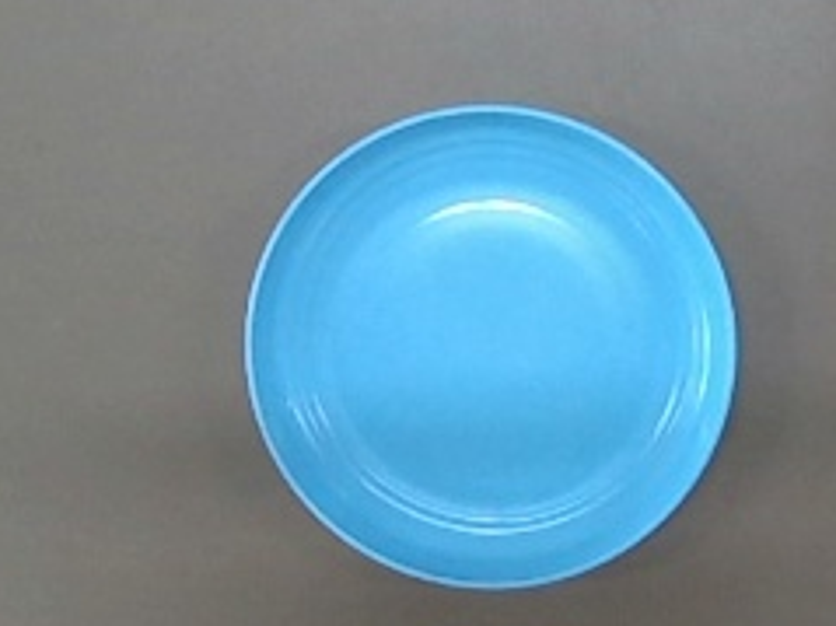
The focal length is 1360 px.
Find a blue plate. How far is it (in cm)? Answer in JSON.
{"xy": [494, 330], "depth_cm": 56.2}
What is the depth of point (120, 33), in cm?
55.5
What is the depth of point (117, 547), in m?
0.59
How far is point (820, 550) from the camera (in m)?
0.58
